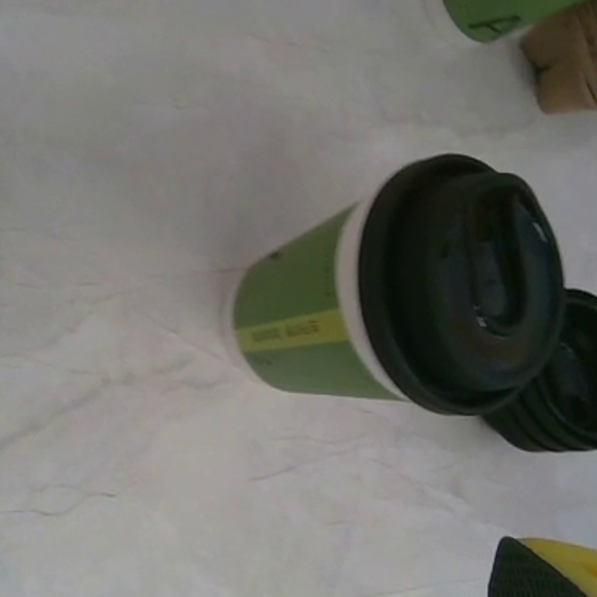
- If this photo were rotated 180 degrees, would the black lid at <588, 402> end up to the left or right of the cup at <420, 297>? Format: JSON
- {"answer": "left"}
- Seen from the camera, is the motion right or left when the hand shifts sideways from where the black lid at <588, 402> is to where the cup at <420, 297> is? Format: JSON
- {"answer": "left"}
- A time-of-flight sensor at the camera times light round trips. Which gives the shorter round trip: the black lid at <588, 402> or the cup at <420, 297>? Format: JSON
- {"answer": "the cup"}
